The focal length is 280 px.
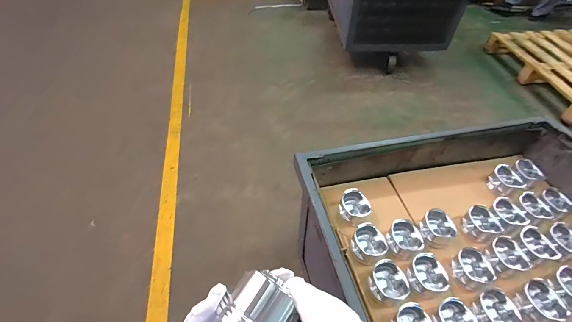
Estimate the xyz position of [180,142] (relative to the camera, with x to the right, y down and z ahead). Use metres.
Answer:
(-0.611, -0.105, 1.650)

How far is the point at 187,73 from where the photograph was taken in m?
2.160

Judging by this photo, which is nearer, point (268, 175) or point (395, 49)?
point (268, 175)

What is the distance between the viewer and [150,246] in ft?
4.122

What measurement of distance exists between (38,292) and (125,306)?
0.302m

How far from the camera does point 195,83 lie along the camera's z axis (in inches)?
81.11

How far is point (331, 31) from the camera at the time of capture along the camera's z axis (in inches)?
96.16

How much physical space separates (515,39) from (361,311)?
2576 millimetres

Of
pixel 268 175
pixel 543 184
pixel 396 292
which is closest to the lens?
pixel 396 292

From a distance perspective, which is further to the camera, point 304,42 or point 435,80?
point 304,42

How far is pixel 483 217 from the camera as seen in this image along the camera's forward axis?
2.232 ft

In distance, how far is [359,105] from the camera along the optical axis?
1.852 m

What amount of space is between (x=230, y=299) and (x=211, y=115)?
165.6 centimetres

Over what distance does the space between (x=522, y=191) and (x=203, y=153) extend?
1390 millimetres

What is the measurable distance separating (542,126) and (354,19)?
1421 mm

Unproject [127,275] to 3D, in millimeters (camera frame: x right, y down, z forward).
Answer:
(-669, 483, 1201)

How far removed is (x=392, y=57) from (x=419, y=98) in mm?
374

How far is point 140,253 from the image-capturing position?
123.5 centimetres

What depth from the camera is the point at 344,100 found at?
188.3 cm

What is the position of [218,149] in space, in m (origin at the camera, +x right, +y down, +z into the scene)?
(-0.386, -0.064, 1.622)

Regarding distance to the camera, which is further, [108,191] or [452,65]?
[452,65]

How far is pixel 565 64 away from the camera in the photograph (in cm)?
187.7

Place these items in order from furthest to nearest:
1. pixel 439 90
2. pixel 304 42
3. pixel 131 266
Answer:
pixel 304 42, pixel 439 90, pixel 131 266
